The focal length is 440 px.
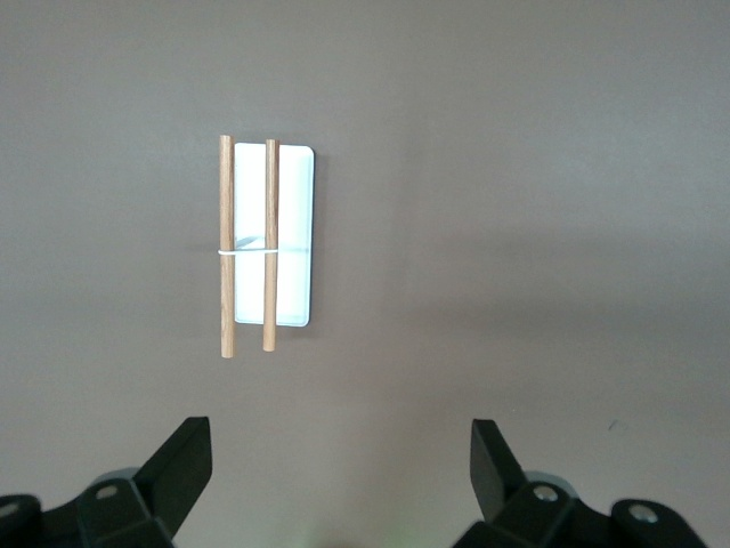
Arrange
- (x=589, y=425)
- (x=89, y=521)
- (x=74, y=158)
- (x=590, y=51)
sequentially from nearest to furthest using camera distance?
(x=89, y=521), (x=590, y=51), (x=74, y=158), (x=589, y=425)

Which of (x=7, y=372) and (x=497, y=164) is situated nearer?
(x=497, y=164)

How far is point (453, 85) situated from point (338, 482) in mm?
577

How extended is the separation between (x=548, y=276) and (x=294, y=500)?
0.494 meters

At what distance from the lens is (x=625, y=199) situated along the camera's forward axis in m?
0.570

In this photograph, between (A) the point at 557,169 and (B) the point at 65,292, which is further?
(B) the point at 65,292

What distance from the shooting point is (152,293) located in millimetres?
611

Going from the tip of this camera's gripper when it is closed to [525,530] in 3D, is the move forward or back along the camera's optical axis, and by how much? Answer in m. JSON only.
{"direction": "back", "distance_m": 0.071}

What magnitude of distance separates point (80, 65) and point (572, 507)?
2.284 ft

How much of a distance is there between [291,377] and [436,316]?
0.222 metres

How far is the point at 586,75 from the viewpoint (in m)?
0.544

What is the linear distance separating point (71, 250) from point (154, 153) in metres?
0.181

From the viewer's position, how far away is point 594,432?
0.632 m

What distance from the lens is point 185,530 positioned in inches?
26.81

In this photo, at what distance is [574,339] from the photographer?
1.991 ft

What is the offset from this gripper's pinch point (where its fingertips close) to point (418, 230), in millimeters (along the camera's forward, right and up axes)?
(421, 76, 127)

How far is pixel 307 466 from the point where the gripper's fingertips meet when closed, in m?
0.541

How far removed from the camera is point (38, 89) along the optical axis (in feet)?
1.852

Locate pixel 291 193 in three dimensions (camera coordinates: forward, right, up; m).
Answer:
(0.573, -0.100, 0.111)

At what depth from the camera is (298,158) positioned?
1.853 feet

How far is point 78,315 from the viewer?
62.0 centimetres

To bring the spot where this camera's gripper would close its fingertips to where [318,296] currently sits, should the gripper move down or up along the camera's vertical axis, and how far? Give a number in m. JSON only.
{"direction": "up", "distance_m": 0.039}

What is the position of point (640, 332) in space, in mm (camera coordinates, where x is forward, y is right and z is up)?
(603, 373, -74)

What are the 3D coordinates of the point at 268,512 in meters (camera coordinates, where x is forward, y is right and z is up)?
(0.671, -0.153, -0.356)

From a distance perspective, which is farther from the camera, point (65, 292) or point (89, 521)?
point (65, 292)

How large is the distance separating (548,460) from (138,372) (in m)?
0.608

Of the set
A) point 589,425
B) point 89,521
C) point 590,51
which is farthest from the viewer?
point 589,425
